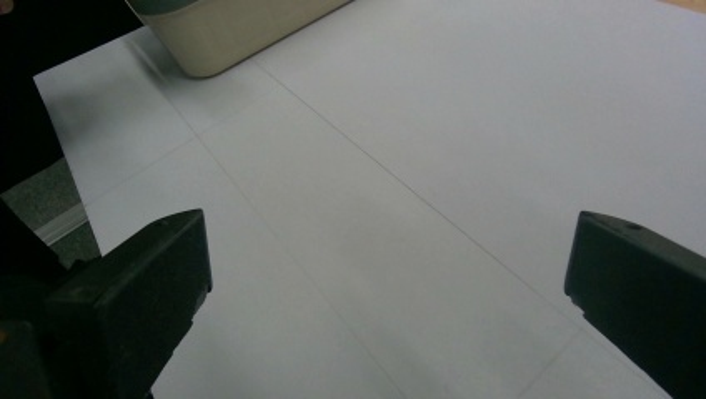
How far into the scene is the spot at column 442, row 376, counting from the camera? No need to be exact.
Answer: 19 cm.
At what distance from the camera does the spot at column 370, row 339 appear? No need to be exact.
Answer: 20 cm.
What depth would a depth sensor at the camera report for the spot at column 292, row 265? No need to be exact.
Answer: 24 cm.
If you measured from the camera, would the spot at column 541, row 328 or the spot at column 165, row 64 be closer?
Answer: The spot at column 541, row 328.
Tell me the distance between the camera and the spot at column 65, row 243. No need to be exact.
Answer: 112 cm.
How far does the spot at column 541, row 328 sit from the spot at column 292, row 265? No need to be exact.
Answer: 15 cm.
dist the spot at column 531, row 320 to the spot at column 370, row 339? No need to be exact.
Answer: 9 cm.
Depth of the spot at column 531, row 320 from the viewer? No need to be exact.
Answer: 19 cm.
